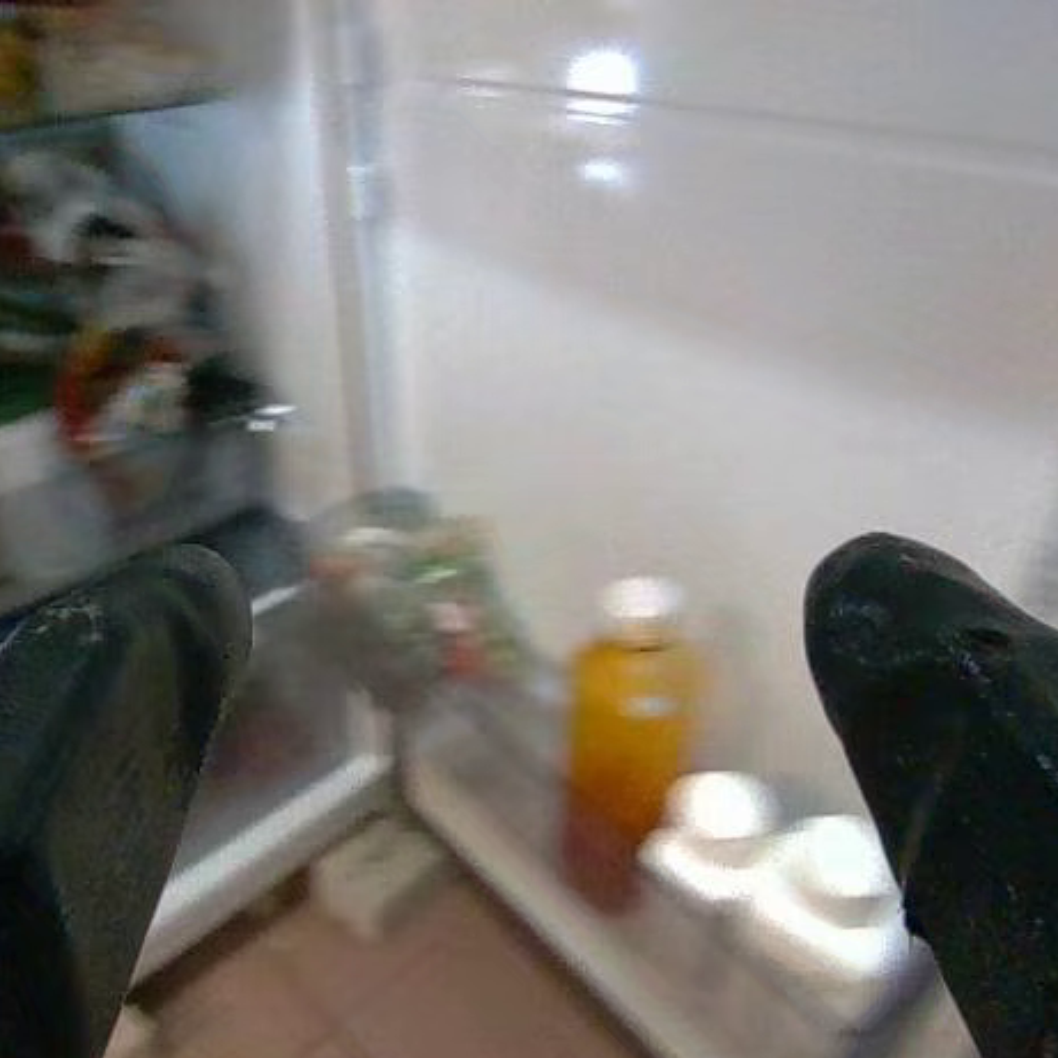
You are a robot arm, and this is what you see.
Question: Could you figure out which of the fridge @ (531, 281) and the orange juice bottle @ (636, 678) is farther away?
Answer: fridge

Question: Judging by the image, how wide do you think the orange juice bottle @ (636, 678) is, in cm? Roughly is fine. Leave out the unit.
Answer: 6

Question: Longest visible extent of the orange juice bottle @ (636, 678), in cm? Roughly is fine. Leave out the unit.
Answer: 15

